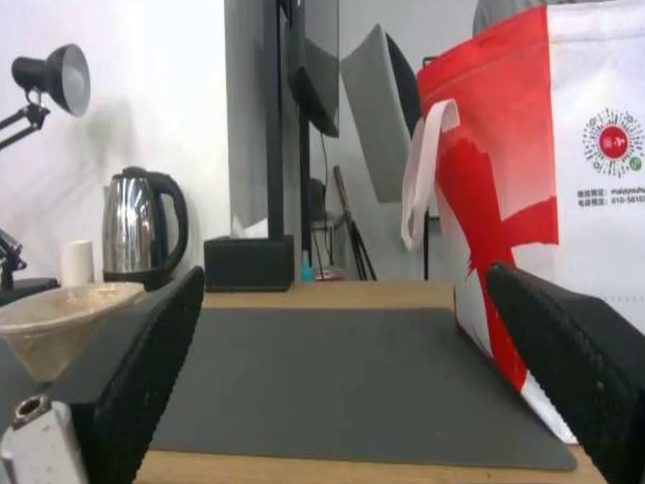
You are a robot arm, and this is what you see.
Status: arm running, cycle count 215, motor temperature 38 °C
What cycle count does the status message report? 215 cycles
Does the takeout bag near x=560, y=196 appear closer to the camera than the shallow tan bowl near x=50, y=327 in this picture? yep
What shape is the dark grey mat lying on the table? Roughly rectangular
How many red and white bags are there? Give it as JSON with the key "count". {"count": 1}
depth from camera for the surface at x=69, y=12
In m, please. From the lens, the surface at x=69, y=12 is about 0.963 m away.
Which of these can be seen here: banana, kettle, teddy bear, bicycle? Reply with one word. Kettle
